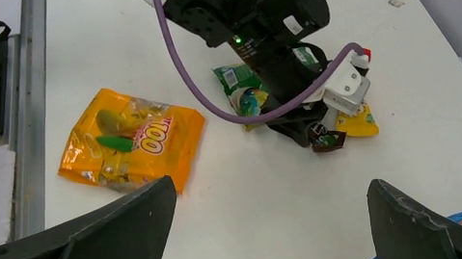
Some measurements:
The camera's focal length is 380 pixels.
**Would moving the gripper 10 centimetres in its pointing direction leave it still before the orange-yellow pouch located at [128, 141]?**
yep

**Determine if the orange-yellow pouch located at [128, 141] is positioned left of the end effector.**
yep

